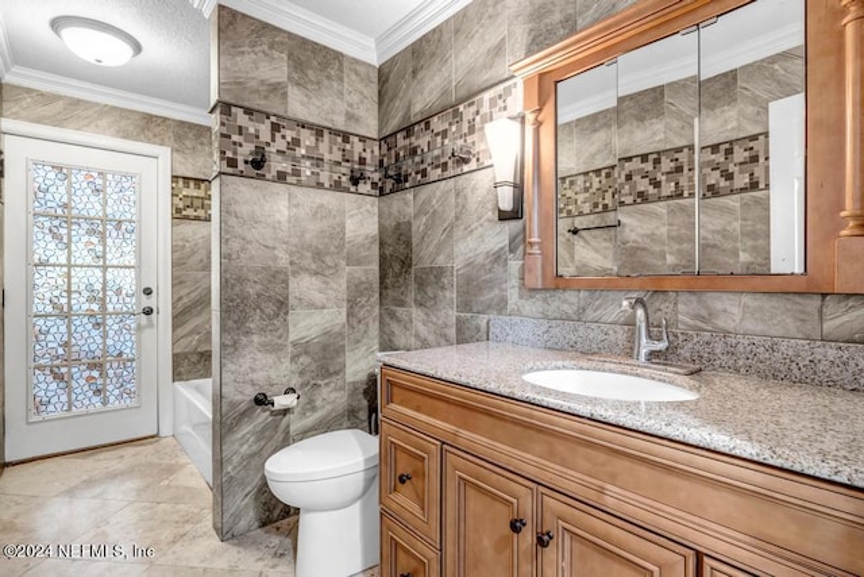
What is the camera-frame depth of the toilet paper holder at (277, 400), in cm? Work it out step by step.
Opposite edges: (254, 404), (300, 395)
True size parallel to the image plane ≈ 22.3 cm
Size in the image = √((300 − 254)² + (404 − 395)²) = 47 px
Focal length ≈ 430 px
Depth = focal length × true size ÷ size in the image = 430 × 22.3 ÷ 47 = 204.0 cm
